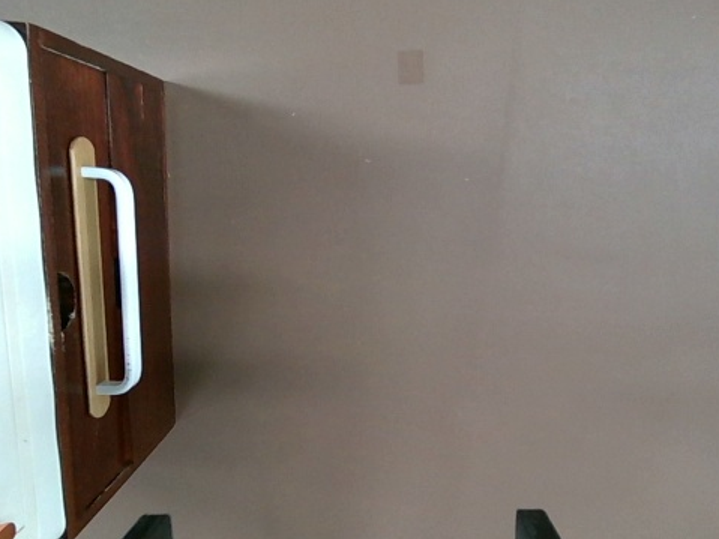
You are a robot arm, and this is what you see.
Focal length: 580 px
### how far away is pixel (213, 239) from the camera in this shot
583 mm

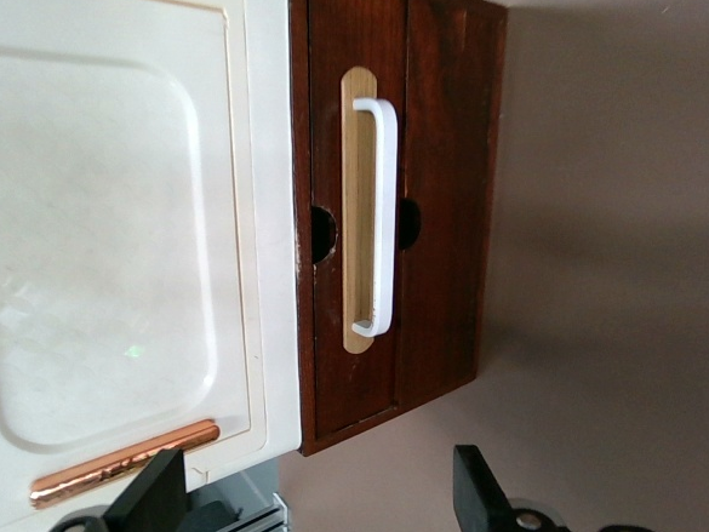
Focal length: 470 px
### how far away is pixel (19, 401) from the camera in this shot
242 mm

